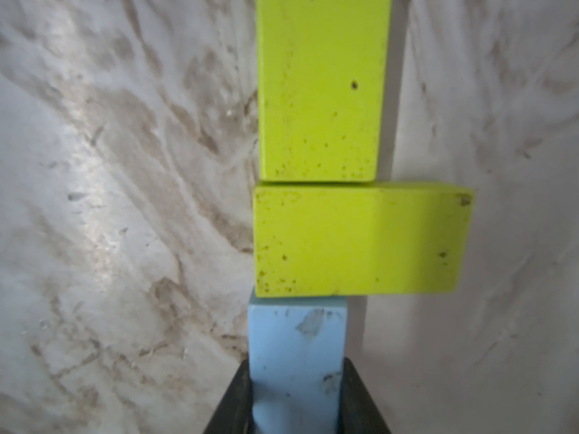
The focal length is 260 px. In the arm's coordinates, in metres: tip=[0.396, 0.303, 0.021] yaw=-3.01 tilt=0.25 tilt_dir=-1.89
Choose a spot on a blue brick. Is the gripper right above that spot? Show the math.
Blue brick: pixel (296, 348)
Where the gripper would land: (298, 373)
Error right in the picture ≈ -0.002 m
Error up in the picture ≈ 0.020 m
Picture right, in the arm's axes = (cos(yaw), sin(yaw)) = (cos(-3.01), sin(-3.01)) = (-0.991, -0.131)
Picture up, in the arm's axes = (-sin(yaw), cos(yaw)) = (0.131, -0.991)
Move = error right * picture right + error up * picture up = -0.002 * (-0.991, -0.131) + 0.020 * (0.131, -0.991) = (0.005, -0.020) m
Goal = tip + move = (0.396, 0.303) + (0.005, -0.020) = (0.401, 0.283) m
Distance to move = sqrt(0.005^2 + (-0.020)^2) = 0.021 m
Lined up (within 0.02 m)? 0.021 >= 0.02, so no
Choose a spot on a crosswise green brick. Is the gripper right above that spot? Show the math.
Crosswise green brick: pixel (361, 241)
Where the gripper would land: (298, 373)
Error right in the picture ≈ 0.016 m
Error up in the picture ≈ 0.051 m
Picture right, in the arm's axes = (cos(yaw), sin(yaw)) = (cos(-3.01), sin(-3.01)) = (-0.991, -0.131)
Picture up, in the arm's axes = (-sin(yaw), cos(yaw)) = (0.131, -0.991)
Move = error right * picture right + error up * picture up = 0.016 * (-0.991, -0.131) + 0.051 * (0.131, -0.991) = (-0.009, -0.053) m
Goal = tip + move = (0.396, 0.303) + (-0.009, -0.053) = (0.387, 0.250) m
Distance to move = sqrt((-0.009)^2 + (-0.053)^2) = 0.054 m
Lined up (within 0.02 m)? 0.054 >= 0.02, so no
